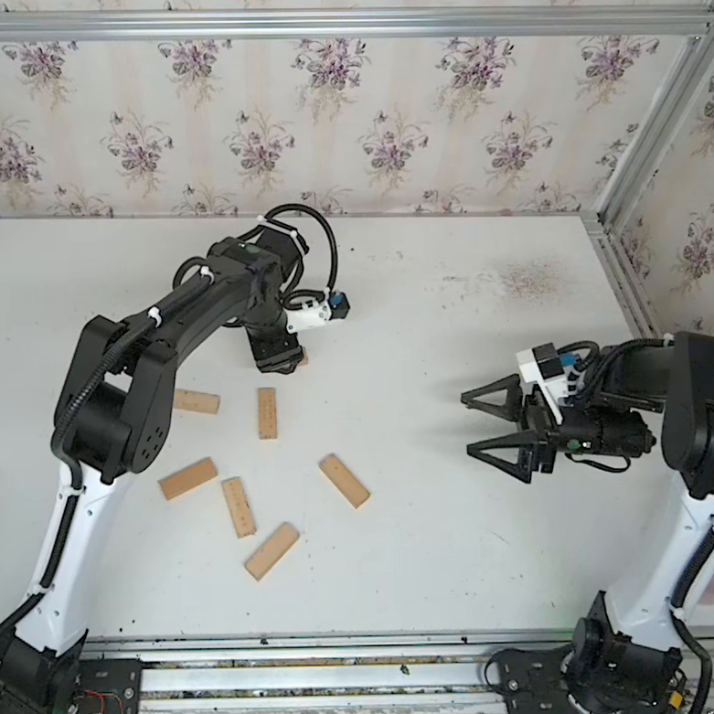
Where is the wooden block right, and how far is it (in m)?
(342, 476), 0.913 m
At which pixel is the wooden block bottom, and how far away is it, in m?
(261, 561), 0.837 m
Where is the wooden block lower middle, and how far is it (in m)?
(241, 515), 0.873 m
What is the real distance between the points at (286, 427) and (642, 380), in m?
0.47
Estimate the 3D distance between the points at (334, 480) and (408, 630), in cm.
20.1
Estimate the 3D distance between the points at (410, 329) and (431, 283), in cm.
10.4
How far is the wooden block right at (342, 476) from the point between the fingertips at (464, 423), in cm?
18.5
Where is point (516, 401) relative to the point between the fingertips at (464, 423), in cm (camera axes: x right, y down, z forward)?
7.6, -2.2, 3.3
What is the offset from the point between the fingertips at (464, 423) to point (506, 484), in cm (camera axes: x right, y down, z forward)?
3.4, 6.1, -5.2
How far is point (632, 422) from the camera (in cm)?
79.6
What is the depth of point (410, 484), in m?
0.91
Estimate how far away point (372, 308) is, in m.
1.10
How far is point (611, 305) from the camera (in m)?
1.12
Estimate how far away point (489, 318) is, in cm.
110.4
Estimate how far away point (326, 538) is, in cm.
86.3
